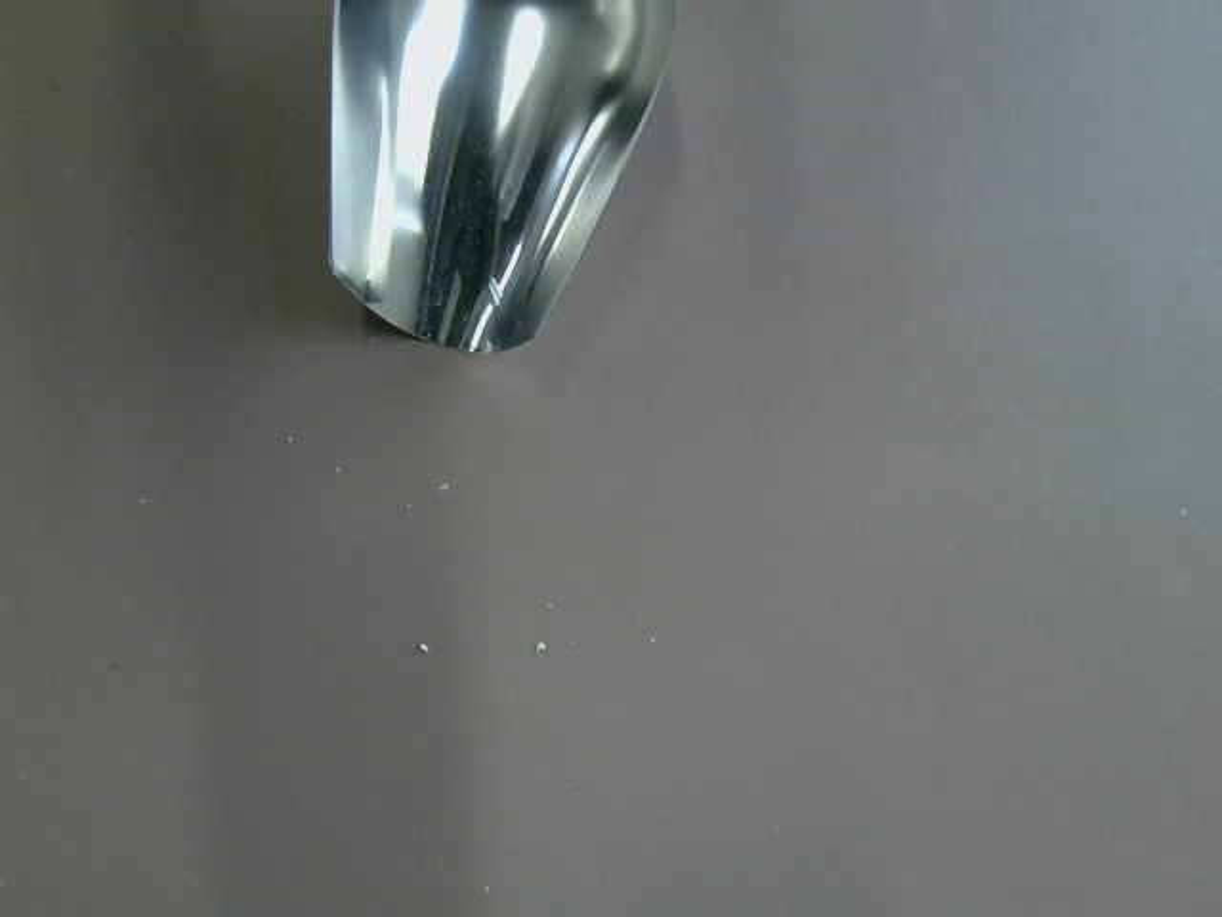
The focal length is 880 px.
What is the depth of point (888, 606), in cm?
29.9
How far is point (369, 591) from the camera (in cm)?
29.9
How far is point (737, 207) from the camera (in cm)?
29.0
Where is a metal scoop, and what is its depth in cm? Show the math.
Position in the image: (487, 153)
Opposite edges: (329, 176), (619, 176)
Span in pixels = 619 − 329 = 290 px
Actual span ≈ 8.9 cm
Distance = focal length × actual span ÷ span in pixels = 880 × 8.9 ÷ 290 = 27.0 cm
